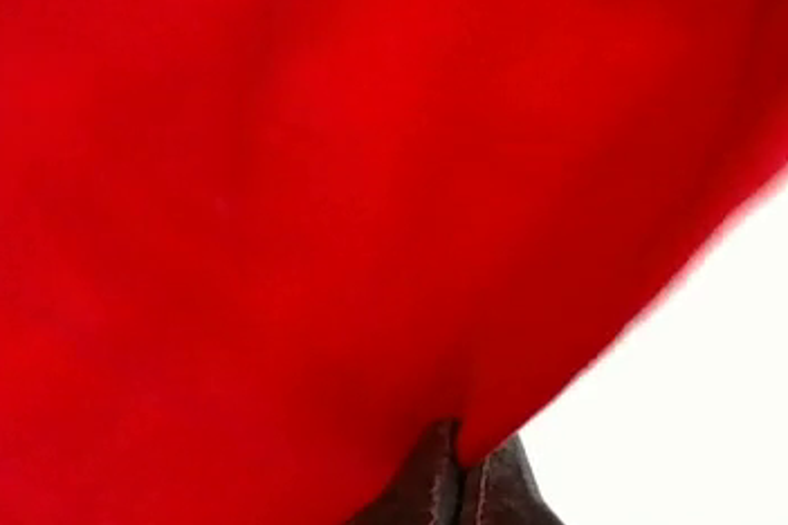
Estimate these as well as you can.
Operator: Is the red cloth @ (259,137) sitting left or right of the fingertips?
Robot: left
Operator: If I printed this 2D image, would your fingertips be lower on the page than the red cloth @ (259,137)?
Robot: yes
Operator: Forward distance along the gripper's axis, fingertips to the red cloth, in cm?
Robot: about 3.1 centimetres
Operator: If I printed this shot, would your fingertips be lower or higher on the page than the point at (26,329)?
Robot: lower
